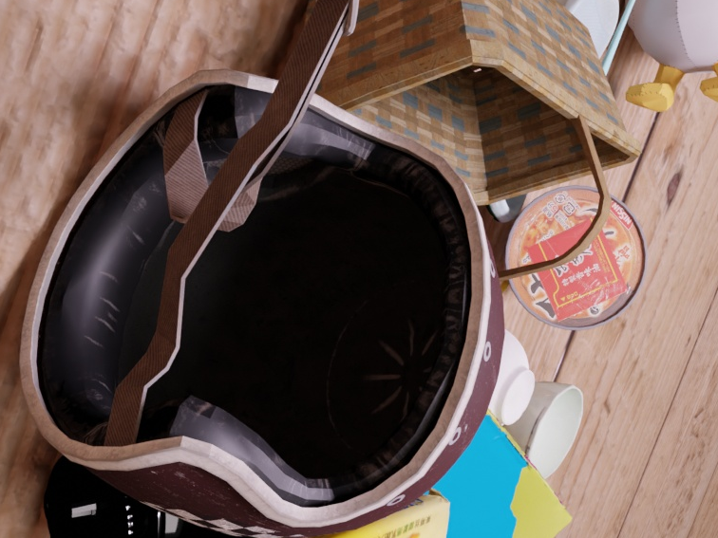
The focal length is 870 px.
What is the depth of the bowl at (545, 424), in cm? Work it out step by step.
Opposite edges: (579, 389), (529, 462)
Real size: about 10.1 cm
Apparent size = sqrt((579 - 529)^2 + (462 - 389)^2) = 88 px
Depth = focal length * real size / apparent size = 870 * 10.1 / 88 = 99.9 cm
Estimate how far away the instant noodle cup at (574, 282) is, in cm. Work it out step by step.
Opposite edges: (575, 185), (575, 330)
Real size: about 13.3 cm
Apparent size = 330 - 185 = 145 px
Depth = focal length * real size / apparent size = 870 * 13.3 / 145 = 79.8 cm
